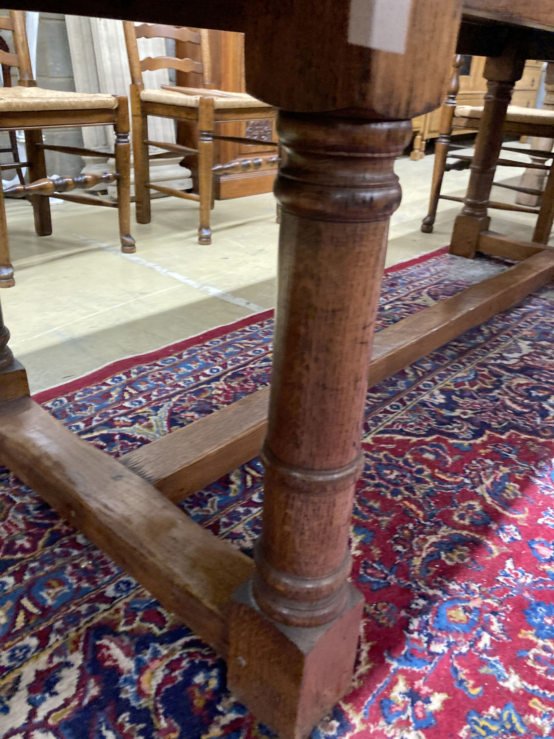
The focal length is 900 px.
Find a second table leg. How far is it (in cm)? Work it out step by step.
Position in the image: (485, 152)
Edges: (463, 256), (507, 55)
Apparent span = √((507 - 463)² + (256 - 55)²) = 206 px
Actual span ≈ 60.6 cm
Depth = focal length · actual span / apparent span = 900 · 60.6 / 206 = 264.8 cm
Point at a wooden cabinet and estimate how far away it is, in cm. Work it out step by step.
Position in the image: (251, 129)
Edges: (211, 30), (244, 194)
Apparent span = √((244 - 211)² + (194 - 30)²) = 167 px
Actual span ≈ 64.4 cm
Depth = focal length · actual span / apparent span = 900 · 64.4 / 167 = 347.1 cm
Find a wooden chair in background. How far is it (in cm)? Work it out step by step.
Position in the image: (185, 110)
Edges: (161, 26), (210, 243)
Apparent span = √((210 - 161)² + (243 - 26)²) = 222 px
Actual span ≈ 71.0 cm
Depth = focal length · actual span / apparent span = 900 · 71.0 / 222 = 287.8 cm
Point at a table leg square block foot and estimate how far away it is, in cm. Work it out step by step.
Position in the image: (468, 235)
Edges: (456, 255), (483, 216)
Apparent span = √((483 - 456)² + (255 - 216)²) = 47 px
Actual span ≈ 14.9 cm
Depth = focal length · actual span / apparent span = 900 · 14.9 / 47 = 285.3 cm
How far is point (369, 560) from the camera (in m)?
1.676
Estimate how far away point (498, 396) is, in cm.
207.2
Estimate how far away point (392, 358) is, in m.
2.051
